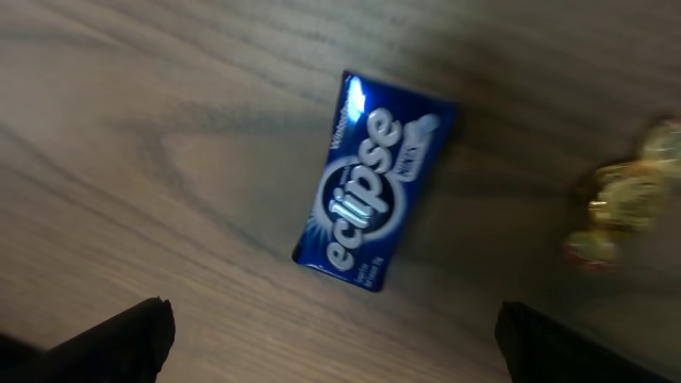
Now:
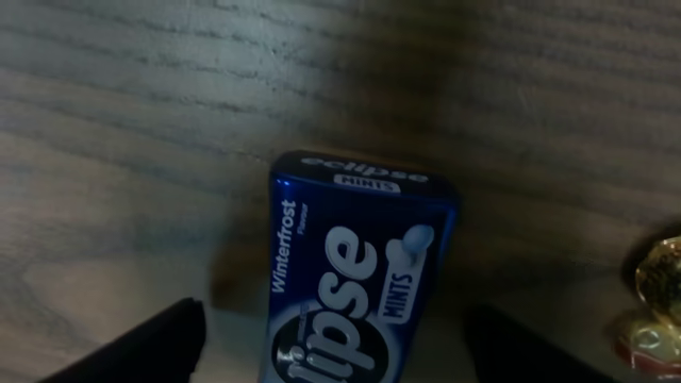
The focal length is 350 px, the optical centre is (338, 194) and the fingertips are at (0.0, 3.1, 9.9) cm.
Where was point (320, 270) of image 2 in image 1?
[362, 137]
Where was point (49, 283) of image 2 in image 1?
[176, 147]
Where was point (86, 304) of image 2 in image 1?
[196, 166]
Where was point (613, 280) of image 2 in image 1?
[562, 200]
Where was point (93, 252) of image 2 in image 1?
[210, 128]
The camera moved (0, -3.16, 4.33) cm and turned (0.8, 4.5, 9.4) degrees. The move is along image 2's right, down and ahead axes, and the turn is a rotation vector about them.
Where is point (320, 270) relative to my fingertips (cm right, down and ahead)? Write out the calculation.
In image 1: (362, 137)
Lens distortion: small
Without the rotation = (362, 137) rotated by (-0.8, -4.5, -9.4) degrees = (325, 141)
Parallax in y = 141 - 270 = -129 px
Pixels from centre = 141 - 194 = -53 px
Depth = (focal length * move down - pixels from centre * move ahead) / parallax = (350 * (-3.16) - (-53) * 4.33) / (-129) = (-1106 - (-229.49)) / (-129) = -876.51 / (-129) = 6.8 cm
Right of the camera = (x - centre x) * depth / focal length = (320 - 338) * 6.8 / 350 = -0.3 cm
Down from the camera = (y - centre y) * depth / focal length = (270 - 194) * 6.8 / 350 = 1.5 cm
Offset = (right, down, depth) - fingertips = (-0.3, 1.5, 6.8) - (0.0, 3.1, 9.9) = (-0.3, -1.6, -3.1) cm
Would the fingertips close on that exact spot? no
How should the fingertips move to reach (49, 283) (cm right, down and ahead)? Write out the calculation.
In image 1: (176, 147)
Lens distortion: small
Without the rotation = (176, 147) rotated by (-0.8, -4.5, -9.4) degrees = (136, 181)
Parallax in y = 181 - 283 = -102 px
Pixels from centre = 181 - 194 = -13 px
Depth = (focal length * move down - pixels from centre * move ahead) / parallax = (350 * (-3.16) - (-13) * 4.33) / (-102) = (-1106 - (-56.29)) / (-102) = -1049.71 / (-102) = 10.3 cm
Right of the camera = (x - centre x) * depth / focal length = (49 - 338) * 10.3 / 350 = -8.5 cm
Down from the camera = (y - centre y) * depth / focal length = (283 - 194) * 10.3 / 350 = 2.6 cm
Offset = (right, down, depth) - fingertips = (-8.5, 2.6, 10.3) - (0.0, 3.1, 9.9) = (-8.5, -0.5, 0.4) cm
Would the fingertips close on that exact spot? no
